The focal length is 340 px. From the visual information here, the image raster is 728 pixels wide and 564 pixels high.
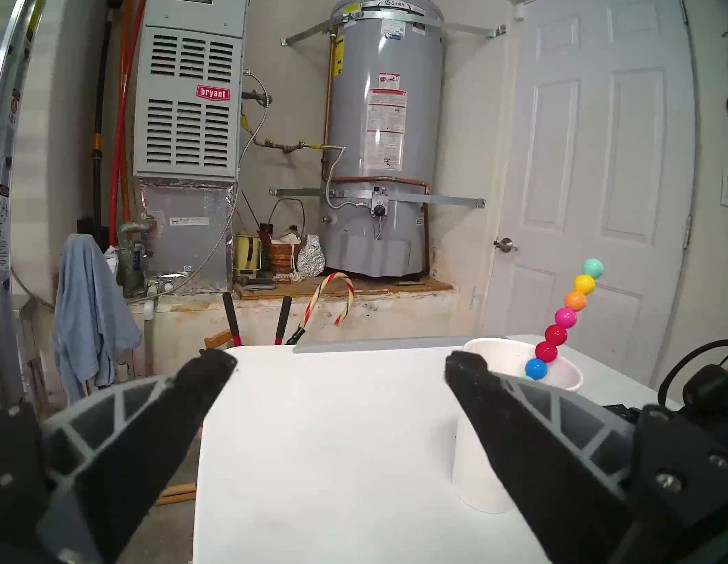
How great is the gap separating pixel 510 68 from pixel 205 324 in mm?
1769

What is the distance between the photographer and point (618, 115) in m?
1.102

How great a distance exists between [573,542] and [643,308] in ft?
4.552

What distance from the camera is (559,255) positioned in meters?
1.365

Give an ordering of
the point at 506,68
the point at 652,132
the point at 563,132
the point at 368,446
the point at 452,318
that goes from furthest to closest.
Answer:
the point at 452,318, the point at 506,68, the point at 563,132, the point at 652,132, the point at 368,446

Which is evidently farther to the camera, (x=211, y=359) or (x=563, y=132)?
(x=563, y=132)

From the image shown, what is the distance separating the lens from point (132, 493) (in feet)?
0.212

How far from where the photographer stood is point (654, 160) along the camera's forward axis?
39.76 inches

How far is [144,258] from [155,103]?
0.589 metres

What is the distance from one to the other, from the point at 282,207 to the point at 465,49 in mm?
1322

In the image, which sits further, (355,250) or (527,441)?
(355,250)

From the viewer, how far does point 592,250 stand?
49.02 inches

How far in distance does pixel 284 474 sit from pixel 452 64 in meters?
2.108

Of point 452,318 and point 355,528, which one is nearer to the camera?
point 355,528

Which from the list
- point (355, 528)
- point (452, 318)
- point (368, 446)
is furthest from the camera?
point (452, 318)

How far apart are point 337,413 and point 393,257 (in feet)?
4.345

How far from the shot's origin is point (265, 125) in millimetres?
1838

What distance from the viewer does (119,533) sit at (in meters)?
0.058

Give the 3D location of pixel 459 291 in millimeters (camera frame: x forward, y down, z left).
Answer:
(1824, 53, -522)

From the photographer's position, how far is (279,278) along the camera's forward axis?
1568mm

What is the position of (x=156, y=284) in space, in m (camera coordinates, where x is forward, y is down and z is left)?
(1.271, 0.011, 0.844)

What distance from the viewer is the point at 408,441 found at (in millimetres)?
332

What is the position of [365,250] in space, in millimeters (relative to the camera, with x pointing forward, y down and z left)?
(1614, -151, -16)
